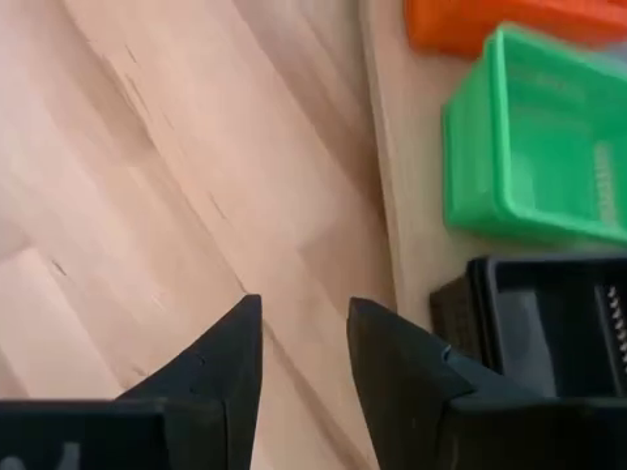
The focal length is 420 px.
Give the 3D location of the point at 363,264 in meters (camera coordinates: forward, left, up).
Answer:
(0.310, -0.035, -0.021)

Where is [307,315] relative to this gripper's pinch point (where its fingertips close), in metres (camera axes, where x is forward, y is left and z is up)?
(0.175, 0.004, -0.034)

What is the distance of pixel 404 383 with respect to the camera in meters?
0.076

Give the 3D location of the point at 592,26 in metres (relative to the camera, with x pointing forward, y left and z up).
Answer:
(0.284, -0.173, 0.130)

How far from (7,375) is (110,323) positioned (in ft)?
0.188

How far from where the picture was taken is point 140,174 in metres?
0.262

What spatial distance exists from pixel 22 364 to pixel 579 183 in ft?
1.277

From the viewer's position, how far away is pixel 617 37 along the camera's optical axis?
0.975 feet

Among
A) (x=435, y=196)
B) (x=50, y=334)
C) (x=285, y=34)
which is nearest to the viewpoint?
(x=50, y=334)

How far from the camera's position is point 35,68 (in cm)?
25.1

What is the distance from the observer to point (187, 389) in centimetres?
5.9

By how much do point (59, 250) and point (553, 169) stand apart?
34.5 centimetres

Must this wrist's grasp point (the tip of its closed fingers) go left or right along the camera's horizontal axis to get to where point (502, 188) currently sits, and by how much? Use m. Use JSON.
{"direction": "right", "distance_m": 0.096}

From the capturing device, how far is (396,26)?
0.314 meters

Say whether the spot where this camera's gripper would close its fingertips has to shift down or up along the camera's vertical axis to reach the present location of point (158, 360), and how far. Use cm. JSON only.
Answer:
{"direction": "down", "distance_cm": 5.5}

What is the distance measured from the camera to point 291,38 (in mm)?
332

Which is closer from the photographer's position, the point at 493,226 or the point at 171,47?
the point at 493,226

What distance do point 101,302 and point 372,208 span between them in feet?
0.649

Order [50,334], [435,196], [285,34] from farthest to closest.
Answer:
[285,34], [435,196], [50,334]

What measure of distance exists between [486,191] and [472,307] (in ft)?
0.222

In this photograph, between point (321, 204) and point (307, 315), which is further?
point (321, 204)

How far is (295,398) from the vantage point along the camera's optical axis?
0.269 m

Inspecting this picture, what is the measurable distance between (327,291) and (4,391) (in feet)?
0.647

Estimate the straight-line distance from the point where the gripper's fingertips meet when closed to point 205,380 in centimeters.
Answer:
5.0

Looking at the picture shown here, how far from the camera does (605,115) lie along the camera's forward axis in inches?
12.59

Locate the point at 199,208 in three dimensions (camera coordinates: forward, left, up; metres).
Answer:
(0.272, 0.075, 0.017)

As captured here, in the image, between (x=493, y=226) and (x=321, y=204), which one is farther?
(x=321, y=204)
